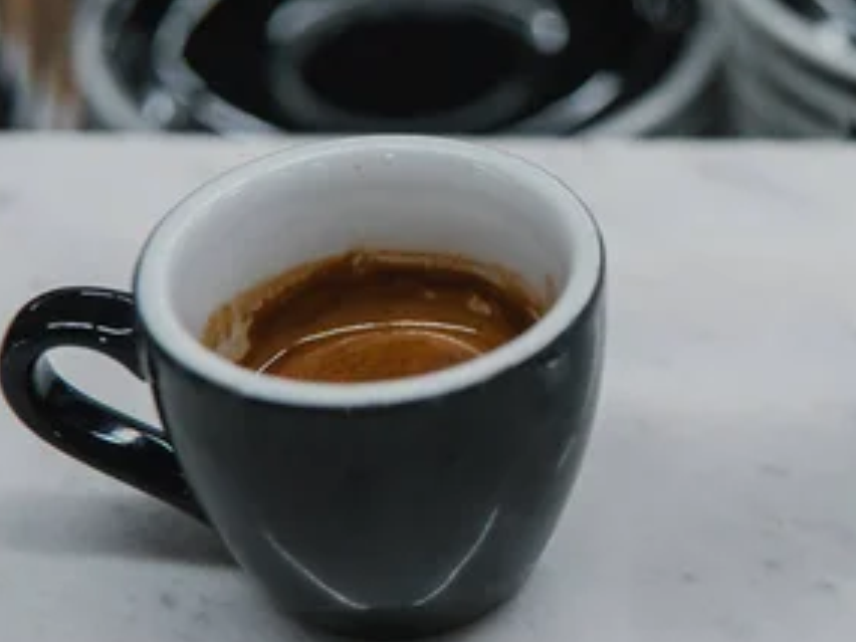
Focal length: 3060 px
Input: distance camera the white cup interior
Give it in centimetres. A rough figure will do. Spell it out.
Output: forty-four centimetres
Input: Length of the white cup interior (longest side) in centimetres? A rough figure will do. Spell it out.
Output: six centimetres
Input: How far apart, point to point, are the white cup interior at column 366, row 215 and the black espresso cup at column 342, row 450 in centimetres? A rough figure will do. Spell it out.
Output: five centimetres
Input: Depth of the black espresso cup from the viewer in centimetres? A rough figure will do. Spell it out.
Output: thirty-nine centimetres
